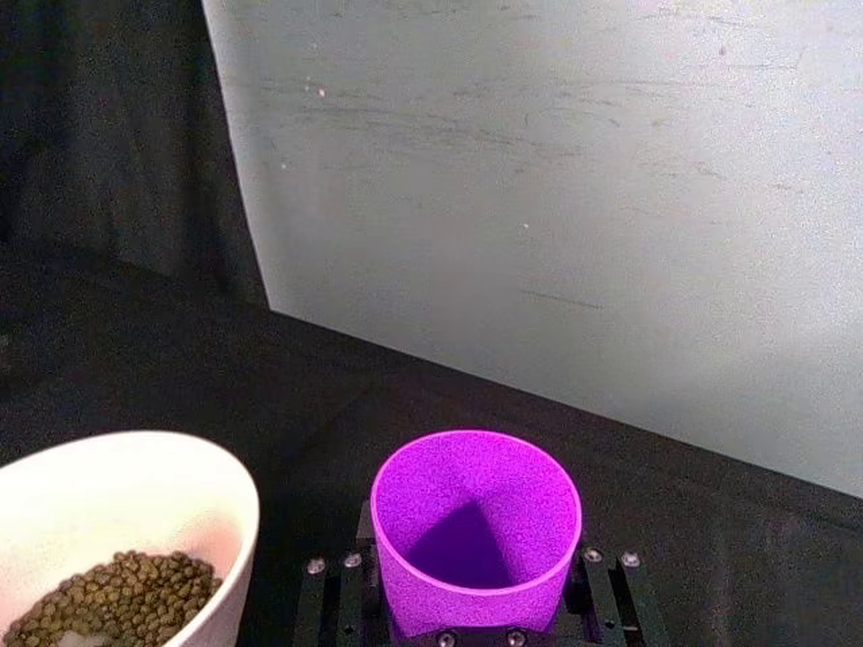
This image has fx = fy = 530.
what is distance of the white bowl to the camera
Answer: The camera sees the white bowl at a depth of 24.5 cm.
